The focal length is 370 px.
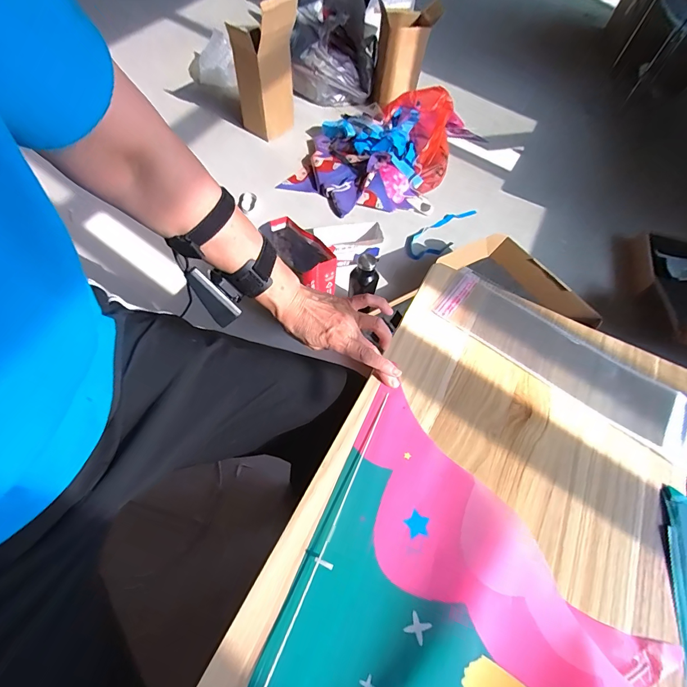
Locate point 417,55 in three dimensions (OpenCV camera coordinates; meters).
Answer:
(0.277, -1.081, 1.430)

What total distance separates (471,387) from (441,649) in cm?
26.4

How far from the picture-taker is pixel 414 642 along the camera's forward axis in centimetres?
31.7

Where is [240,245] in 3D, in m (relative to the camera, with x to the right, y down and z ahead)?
(-0.101, -0.096, 0.366)

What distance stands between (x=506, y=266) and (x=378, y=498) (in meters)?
0.960

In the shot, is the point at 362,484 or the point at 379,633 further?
the point at 362,484

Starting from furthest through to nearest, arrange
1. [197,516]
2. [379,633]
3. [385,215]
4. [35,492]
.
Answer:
[385,215], [197,516], [379,633], [35,492]

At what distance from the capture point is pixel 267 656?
1.031ft

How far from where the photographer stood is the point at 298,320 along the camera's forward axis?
16.93 inches

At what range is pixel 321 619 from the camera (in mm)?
331

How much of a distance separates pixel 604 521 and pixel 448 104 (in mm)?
1377

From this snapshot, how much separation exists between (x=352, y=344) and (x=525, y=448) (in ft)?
0.745

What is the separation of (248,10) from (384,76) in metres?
1.153

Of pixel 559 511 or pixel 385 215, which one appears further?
pixel 385 215

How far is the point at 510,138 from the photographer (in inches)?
64.18

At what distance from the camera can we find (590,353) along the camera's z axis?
1.612ft

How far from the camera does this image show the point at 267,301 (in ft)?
1.350

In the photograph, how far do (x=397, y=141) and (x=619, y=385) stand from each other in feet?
4.044

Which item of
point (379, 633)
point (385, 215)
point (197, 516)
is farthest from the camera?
point (385, 215)

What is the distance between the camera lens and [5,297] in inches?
8.39

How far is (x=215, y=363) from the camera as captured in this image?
0.432 metres

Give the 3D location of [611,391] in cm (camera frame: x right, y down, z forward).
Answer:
(32.9, 6.0, 46.1)

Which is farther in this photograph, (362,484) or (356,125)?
(356,125)
